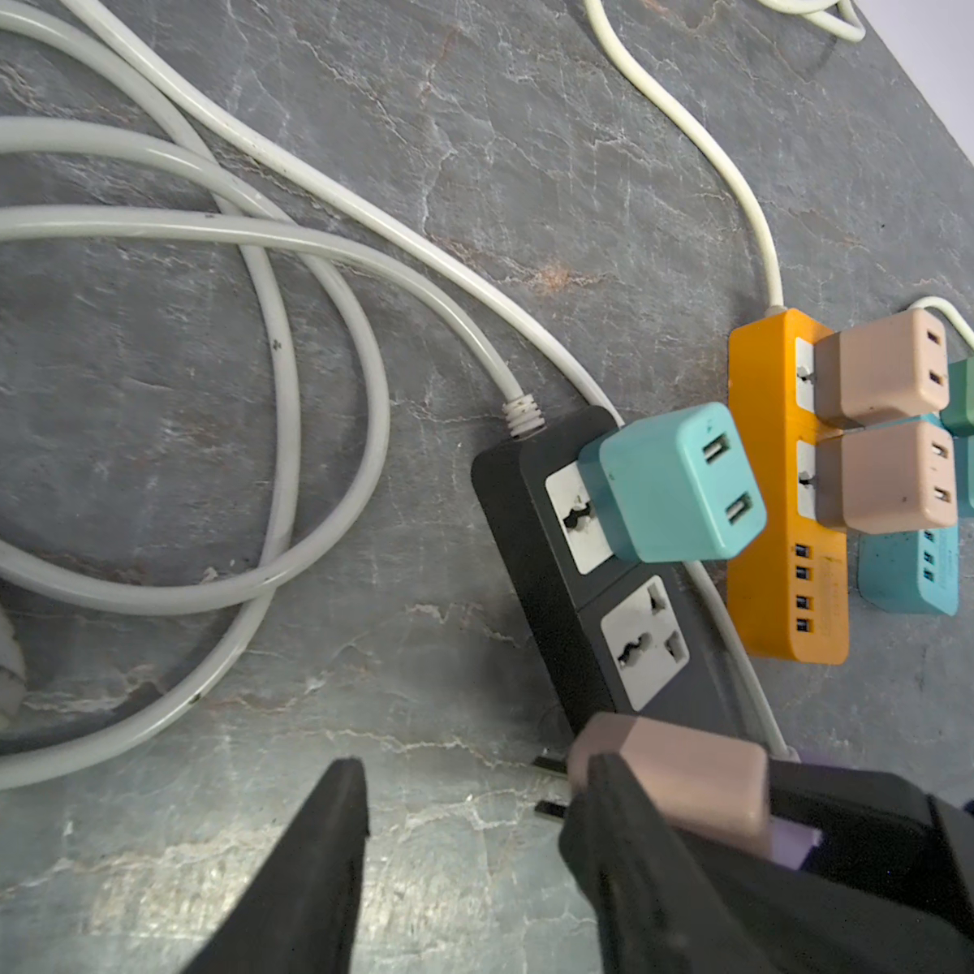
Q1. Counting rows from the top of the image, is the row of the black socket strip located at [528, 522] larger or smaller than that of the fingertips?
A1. Smaller

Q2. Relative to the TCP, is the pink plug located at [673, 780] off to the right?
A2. Yes

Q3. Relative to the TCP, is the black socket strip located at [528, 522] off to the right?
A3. Yes

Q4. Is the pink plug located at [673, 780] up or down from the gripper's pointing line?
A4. Down

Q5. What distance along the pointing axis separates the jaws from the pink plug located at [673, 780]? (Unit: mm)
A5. Around 29 mm

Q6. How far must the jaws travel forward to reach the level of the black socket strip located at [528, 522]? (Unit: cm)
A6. Around 9.9 cm

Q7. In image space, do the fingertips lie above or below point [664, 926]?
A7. Above

